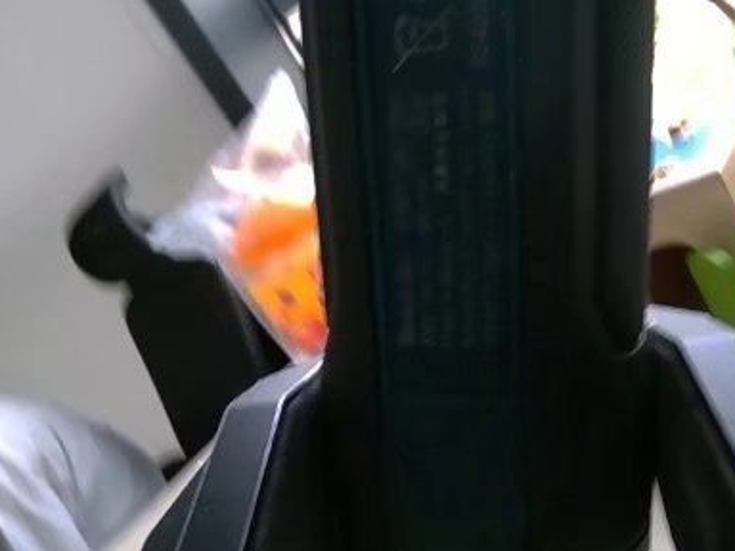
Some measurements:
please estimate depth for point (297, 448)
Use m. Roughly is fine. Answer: Depth: 0.07 m.
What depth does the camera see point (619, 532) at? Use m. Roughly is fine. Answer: Around 0.07 m.
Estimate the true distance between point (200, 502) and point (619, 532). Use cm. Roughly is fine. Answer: My estimate is 4 cm.
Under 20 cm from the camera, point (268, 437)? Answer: Yes.
